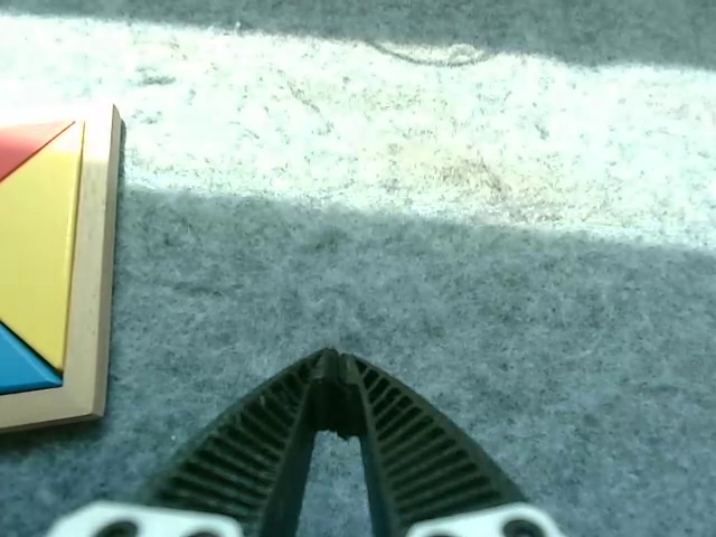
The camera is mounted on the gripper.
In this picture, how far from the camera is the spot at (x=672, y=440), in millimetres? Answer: 159 mm
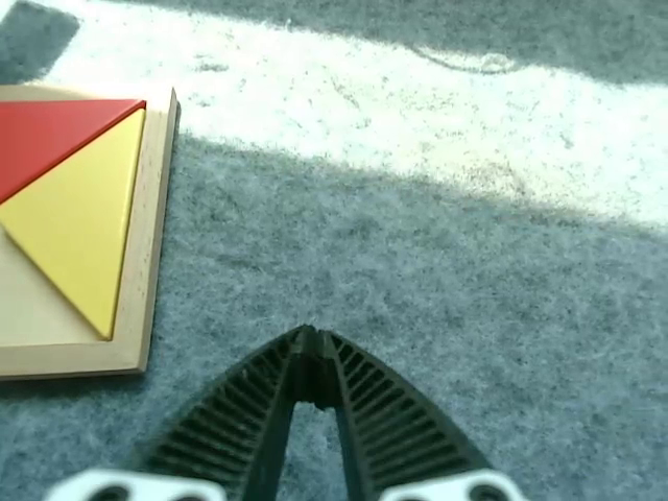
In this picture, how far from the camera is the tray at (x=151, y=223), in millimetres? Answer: 171 mm
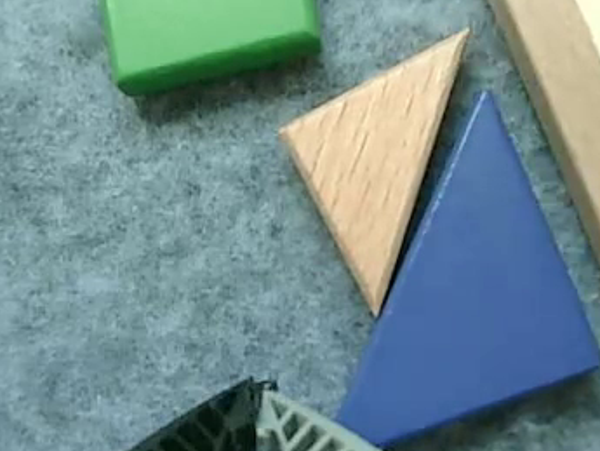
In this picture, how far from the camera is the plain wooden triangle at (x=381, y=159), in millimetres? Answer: 125 mm
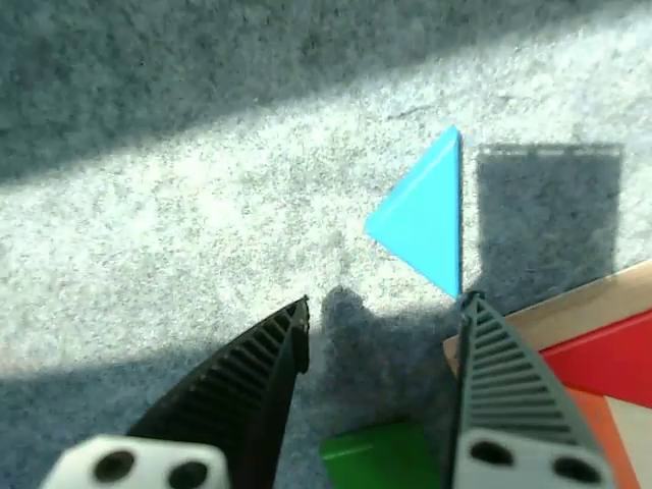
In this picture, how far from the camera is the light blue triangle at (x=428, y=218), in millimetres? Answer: 124 mm
